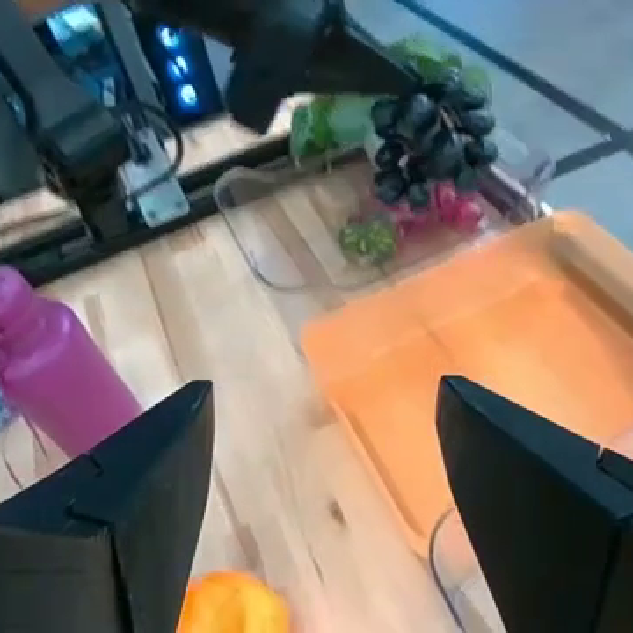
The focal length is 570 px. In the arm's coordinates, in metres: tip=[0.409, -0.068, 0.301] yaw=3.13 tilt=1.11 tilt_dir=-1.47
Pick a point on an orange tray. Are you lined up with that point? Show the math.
Orange tray: pixel (545, 315)
Spot straight below the gripper: below the picture
Gap right in the picture ~ 0.145 m
Gap up in the picture ~ 0.260 m
Picture right, in the arm's axes = (cos(yaw), sin(yaw)) = (cos(3.13), sin(3.13)) = (-1.000, 0.012)
Picture up, in the arm's axes = (-sin(yaw), cos(yaw)) = (-0.012, -1.000)
Move = gap right * picture right + gap up * picture up = 0.145 * (-1.000, 0.012) + 0.260 * (-0.012, -1.000) = (-0.148, -0.258) m
Target = tip + move = (0.409, -0.068) + (-0.148, -0.258) = (0.261, -0.326) m
Distance to move = sqrt((-0.148)**2 + (-0.258)**2) = 0.297 m
Lined up (within 0.02 m)? 0.297 >= 0.02, so no
